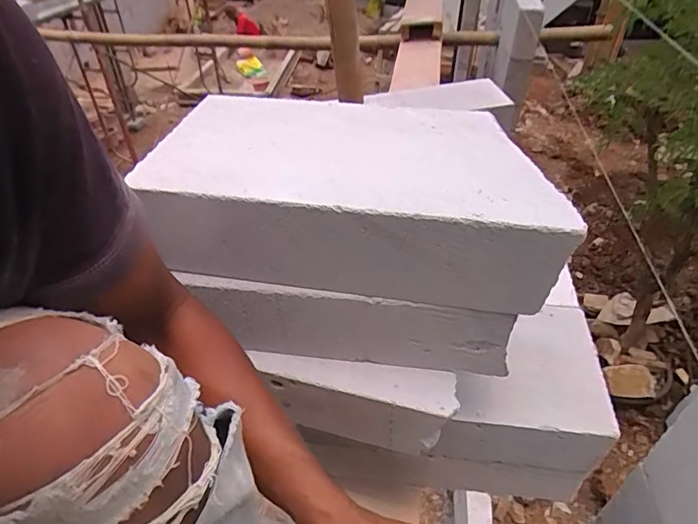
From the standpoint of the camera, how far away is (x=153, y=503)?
0.211 meters

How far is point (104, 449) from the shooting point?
0.199m

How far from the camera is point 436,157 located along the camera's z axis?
0.456m

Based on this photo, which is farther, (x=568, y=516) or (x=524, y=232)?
(x=568, y=516)

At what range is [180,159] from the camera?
46.0 cm

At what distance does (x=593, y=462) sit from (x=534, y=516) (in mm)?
2215

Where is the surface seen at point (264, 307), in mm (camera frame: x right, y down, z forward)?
(-86, 47, 488)

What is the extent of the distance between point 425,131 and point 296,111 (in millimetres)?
149

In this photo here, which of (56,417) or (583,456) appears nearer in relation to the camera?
(56,417)

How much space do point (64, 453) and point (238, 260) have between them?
0.279 metres

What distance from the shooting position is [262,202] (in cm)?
41.1

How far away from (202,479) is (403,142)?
362mm

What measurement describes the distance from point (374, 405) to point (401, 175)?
237 millimetres

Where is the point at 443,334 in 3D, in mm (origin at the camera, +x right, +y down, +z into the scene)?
(93, 71, 471)

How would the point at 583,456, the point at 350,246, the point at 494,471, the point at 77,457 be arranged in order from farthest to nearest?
the point at 494,471, the point at 583,456, the point at 350,246, the point at 77,457

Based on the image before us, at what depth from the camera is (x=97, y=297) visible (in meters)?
0.308

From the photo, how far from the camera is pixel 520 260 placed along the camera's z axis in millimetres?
390

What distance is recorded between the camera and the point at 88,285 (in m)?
0.293

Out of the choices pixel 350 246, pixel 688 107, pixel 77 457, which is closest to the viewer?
pixel 77 457

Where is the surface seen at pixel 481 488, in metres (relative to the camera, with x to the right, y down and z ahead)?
(0.193, 0.331, 0.697)

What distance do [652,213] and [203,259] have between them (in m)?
2.432

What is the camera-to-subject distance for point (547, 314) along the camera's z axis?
70.4 centimetres

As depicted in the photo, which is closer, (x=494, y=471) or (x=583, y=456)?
(x=583, y=456)
